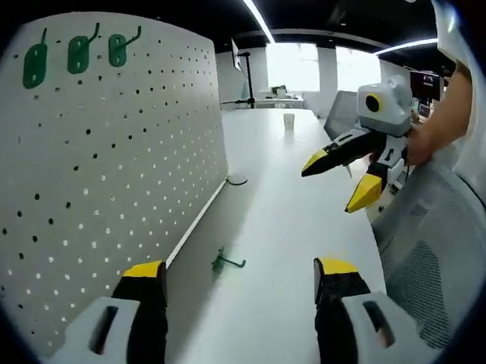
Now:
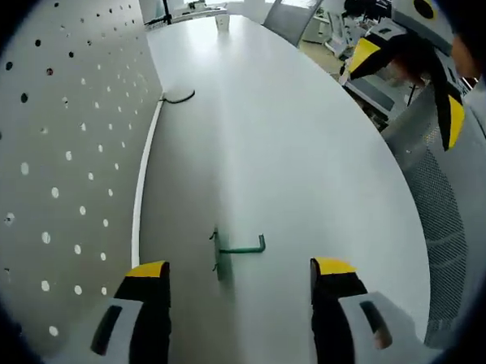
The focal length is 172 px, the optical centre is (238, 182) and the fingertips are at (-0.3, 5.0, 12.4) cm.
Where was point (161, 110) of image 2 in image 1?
[222, 188]
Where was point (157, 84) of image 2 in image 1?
[223, 162]
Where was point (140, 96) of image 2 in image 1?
[205, 168]
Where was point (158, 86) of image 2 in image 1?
[224, 165]
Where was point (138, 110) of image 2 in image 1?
[201, 179]
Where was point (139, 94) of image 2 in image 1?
[205, 166]
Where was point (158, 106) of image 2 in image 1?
[221, 184]
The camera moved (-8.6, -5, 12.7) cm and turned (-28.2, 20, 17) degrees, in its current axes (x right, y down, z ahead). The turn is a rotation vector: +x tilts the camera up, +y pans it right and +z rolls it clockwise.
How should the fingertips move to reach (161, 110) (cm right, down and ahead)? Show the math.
Same point in image 1: (222, 188)
Lens distortion: too large to triangulate
Depth ≈ 23.6 cm
Right of the camera ≈ -12.3 cm
Down from the camera ≈ -11.3 cm
Offset = (right, down, depth) - fingertips = (-12.3, -11.3, 23.6) - (-0.3, 5.0, 12.4) = (-12.0, -16.3, 11.2) cm
Between the fingers? no
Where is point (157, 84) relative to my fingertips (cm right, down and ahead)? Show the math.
Same point in image 1: (223, 162)
Lens distortion: too large to triangulate
Depth ≈ 22.3 cm
Right of the camera ≈ -13.2 cm
Down from the camera ≈ -16.0 cm
Offset = (right, down, depth) - fingertips = (-13.2, -16.0, 22.3) - (-0.3, 5.0, 12.4) = (-12.9, -21.0, 9.9) cm
Between the fingers? no
